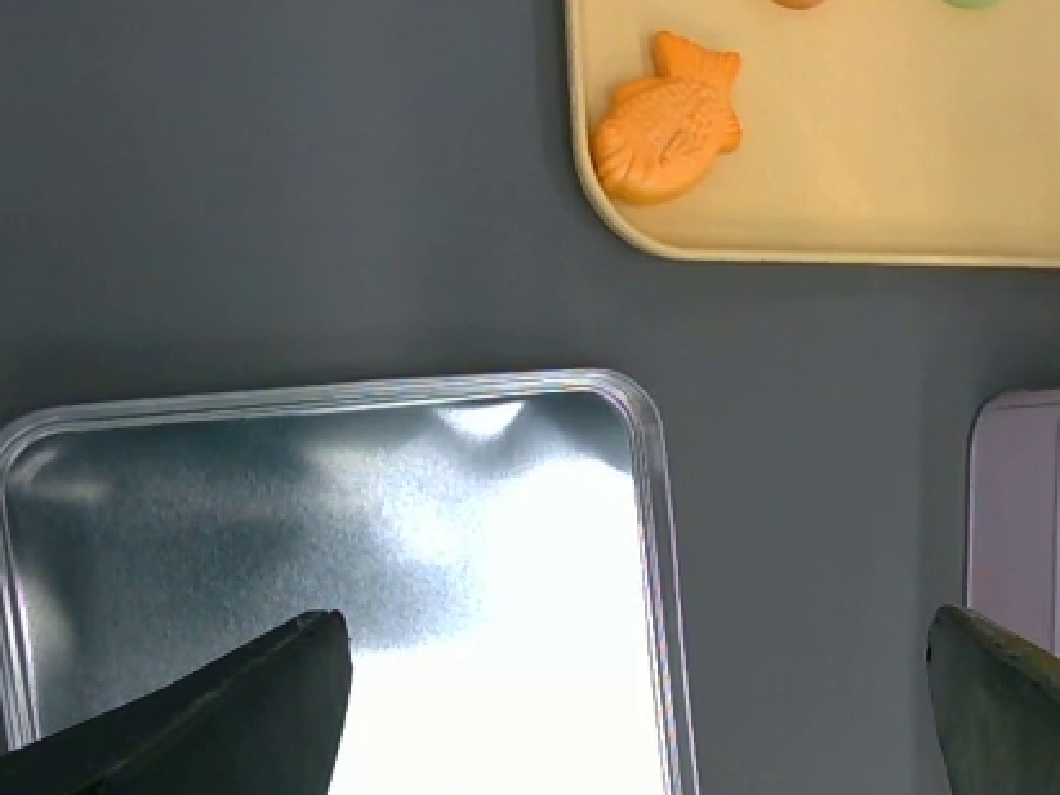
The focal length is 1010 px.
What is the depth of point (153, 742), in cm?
9.4
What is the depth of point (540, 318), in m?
0.306
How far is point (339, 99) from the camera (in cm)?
28.2
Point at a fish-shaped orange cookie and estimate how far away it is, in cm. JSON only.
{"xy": [671, 122], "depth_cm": 29.9}
